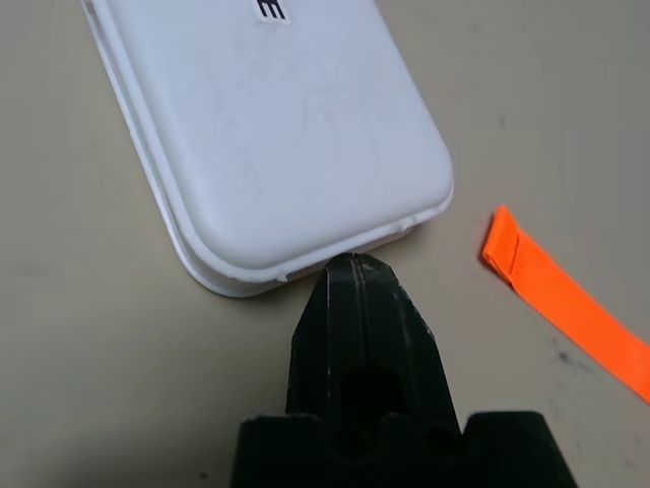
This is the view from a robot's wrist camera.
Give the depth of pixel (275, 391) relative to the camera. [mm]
111 mm
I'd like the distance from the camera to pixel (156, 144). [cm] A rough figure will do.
10 cm
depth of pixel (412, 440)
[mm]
62 mm
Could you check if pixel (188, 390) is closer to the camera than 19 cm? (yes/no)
yes
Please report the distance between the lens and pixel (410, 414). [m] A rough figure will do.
0.07 m
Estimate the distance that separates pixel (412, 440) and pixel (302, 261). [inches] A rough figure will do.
2 in
